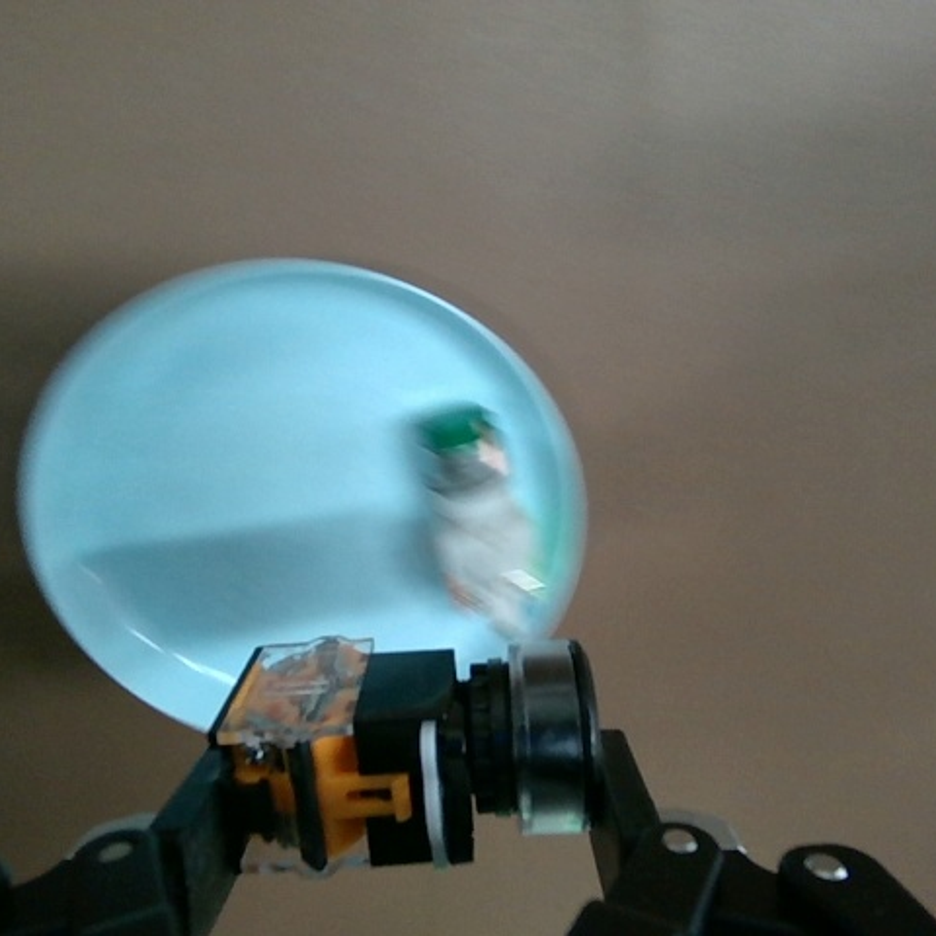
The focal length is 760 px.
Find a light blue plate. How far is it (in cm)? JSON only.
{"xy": [223, 502], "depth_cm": 26.7}
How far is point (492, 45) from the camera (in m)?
0.225
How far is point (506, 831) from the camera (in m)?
0.352
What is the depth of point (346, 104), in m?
0.226
